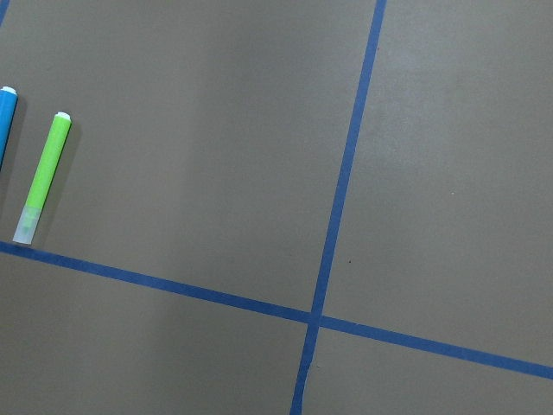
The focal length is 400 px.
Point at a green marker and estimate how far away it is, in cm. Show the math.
Pixel: (47, 173)
Opposite edges: (21, 243), (65, 113)
Size in the image = √((65 - 21)² + (243 - 113)²) = 137 px
Physical size ≈ 13.2 cm
Distance = focal length · physical size / size in the image = 400 · 13.2 / 137 = 38.5 cm
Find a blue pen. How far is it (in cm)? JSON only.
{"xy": [8, 121], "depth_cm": 40.1}
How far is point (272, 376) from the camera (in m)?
0.353
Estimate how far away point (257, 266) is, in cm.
37.1
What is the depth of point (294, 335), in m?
0.358
